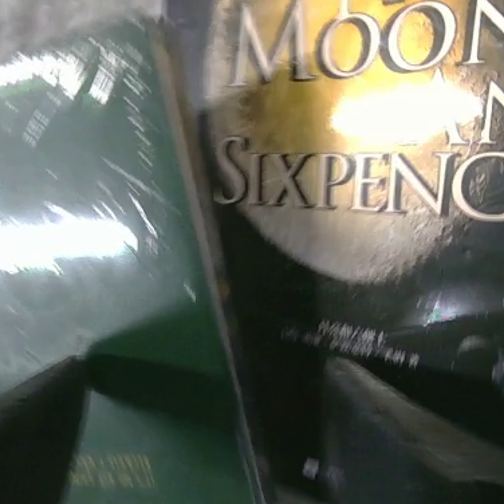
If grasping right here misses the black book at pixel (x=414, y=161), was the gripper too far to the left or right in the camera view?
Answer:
Left
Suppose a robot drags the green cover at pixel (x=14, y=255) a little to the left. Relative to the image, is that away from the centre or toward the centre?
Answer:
Away from the centre
